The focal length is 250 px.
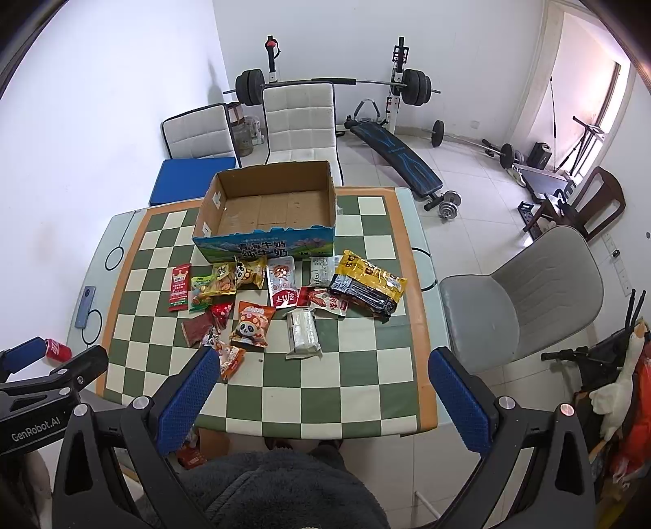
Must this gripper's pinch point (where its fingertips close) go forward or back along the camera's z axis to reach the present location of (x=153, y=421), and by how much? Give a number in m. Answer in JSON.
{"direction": "back", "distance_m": 0.070}

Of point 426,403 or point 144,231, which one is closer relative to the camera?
point 426,403

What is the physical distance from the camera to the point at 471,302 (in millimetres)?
870

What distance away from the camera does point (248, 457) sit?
0.314 meters

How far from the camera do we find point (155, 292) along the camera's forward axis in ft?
1.891

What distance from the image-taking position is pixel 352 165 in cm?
210.3

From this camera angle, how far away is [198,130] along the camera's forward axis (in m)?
1.038

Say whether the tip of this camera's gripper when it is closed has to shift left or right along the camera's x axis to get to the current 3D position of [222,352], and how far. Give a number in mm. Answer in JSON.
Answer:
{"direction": "left", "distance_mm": 228}

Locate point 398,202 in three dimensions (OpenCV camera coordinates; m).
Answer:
(0.217, -0.221, 0.733)

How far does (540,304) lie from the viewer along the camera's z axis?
712 millimetres

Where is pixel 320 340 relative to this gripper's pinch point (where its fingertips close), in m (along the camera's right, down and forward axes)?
(-0.020, 0.108, 0.401)

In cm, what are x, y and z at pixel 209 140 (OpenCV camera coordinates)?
(-64.8, -72.5, 110.4)

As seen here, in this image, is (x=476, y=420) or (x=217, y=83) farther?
(x=217, y=83)

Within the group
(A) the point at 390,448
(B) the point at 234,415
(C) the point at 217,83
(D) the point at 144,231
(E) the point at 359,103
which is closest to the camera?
(B) the point at 234,415

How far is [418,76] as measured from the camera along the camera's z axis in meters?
1.422

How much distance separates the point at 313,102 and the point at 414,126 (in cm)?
178.8

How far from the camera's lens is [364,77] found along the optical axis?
1884mm

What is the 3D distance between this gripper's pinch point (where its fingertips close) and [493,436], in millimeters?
92

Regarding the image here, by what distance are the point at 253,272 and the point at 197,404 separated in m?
0.511

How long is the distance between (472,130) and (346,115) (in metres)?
1.578

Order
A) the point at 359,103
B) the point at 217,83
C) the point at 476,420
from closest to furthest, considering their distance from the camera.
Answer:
1. the point at 476,420
2. the point at 217,83
3. the point at 359,103

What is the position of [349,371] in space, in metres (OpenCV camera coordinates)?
(0.043, 0.205, 0.495)

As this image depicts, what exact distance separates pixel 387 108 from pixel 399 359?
2264 millimetres

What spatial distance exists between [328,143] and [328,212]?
92.1 cm

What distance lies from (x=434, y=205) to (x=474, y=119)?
5.329ft

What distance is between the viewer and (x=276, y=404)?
45.8 cm

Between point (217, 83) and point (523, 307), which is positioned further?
point (217, 83)
